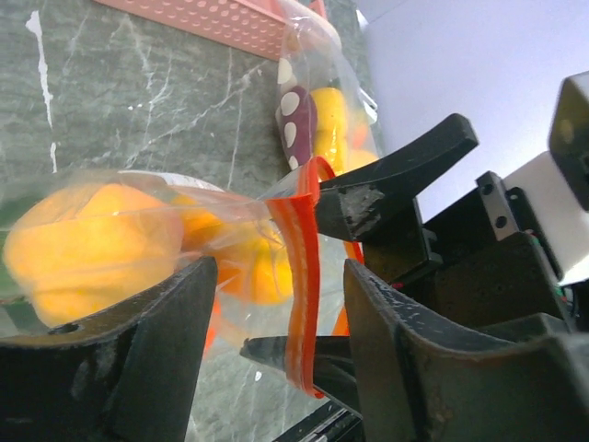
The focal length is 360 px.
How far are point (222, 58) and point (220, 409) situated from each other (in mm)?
397

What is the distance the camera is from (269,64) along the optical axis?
1.675 feet

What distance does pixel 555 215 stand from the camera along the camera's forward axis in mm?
148

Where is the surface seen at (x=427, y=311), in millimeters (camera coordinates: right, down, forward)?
(33, 22, 89)

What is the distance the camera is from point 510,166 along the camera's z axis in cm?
63.6

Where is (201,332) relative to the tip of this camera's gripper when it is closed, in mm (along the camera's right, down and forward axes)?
(-34, 20, -23)

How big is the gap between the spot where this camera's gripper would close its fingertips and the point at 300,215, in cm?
3.1

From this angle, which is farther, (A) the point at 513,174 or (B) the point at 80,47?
(B) the point at 80,47

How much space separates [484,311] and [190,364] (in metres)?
0.118

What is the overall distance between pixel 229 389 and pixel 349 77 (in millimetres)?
442

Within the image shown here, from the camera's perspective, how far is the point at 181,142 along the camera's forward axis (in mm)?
377

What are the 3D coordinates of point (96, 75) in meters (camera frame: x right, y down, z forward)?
(-0.178, -0.134, 0.322)

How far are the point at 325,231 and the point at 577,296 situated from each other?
12.6 centimetres

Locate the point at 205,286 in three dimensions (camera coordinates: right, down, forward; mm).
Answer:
(-32, 23, 132)

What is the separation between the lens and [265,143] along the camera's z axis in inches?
18.64

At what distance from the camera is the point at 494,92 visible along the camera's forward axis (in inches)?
25.58

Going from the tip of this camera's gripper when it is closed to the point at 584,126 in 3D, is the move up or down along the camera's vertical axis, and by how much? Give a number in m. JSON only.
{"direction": "up", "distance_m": 0.053}

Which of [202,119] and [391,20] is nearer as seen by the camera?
[202,119]

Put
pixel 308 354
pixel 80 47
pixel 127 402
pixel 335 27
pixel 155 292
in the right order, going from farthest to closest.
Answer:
pixel 335 27, pixel 80 47, pixel 308 354, pixel 155 292, pixel 127 402

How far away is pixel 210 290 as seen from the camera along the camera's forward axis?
139mm

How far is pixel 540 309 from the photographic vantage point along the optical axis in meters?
0.131

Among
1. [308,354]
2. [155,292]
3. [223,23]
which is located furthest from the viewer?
[223,23]

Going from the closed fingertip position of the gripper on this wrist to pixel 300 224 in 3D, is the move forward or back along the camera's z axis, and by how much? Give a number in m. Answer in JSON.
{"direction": "back", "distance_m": 0.021}

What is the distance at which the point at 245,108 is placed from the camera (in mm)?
457

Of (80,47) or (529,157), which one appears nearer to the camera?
(80,47)

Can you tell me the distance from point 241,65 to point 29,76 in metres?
0.249

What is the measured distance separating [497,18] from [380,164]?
64.5 centimetres
